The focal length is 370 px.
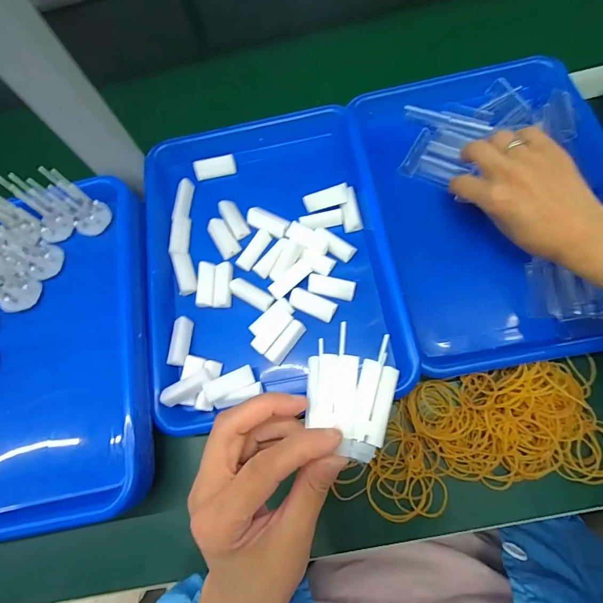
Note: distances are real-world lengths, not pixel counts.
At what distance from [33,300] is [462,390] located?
434 mm

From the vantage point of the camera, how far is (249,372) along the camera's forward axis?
0.344 metres

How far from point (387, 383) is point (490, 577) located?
22.8 cm

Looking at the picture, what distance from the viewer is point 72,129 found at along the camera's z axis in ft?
1.133

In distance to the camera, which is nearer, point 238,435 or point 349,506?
point 238,435

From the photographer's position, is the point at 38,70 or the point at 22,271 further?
the point at 22,271

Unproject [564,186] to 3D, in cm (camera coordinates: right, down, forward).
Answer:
(21.2, -9.2, 29.4)

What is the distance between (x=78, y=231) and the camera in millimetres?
397

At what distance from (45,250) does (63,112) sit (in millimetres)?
135

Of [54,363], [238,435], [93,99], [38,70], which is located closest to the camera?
[238,435]

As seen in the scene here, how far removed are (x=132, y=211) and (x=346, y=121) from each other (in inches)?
9.89

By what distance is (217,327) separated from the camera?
379 millimetres

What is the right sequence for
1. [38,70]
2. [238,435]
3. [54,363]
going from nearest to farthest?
[238,435], [38,70], [54,363]

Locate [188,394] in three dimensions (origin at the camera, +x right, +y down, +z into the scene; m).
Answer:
(-0.106, 0.086, 0.341)

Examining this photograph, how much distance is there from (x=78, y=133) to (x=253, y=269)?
0.210 meters

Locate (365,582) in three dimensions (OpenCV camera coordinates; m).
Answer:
(0.056, 0.247, 0.322)

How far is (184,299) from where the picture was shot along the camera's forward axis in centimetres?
39.7

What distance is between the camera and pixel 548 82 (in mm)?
397

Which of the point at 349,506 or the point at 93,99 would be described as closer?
the point at 349,506

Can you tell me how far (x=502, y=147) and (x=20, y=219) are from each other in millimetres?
483

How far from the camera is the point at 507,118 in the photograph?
403 mm

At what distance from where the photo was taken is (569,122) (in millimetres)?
383

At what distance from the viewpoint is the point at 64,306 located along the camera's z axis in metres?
0.399
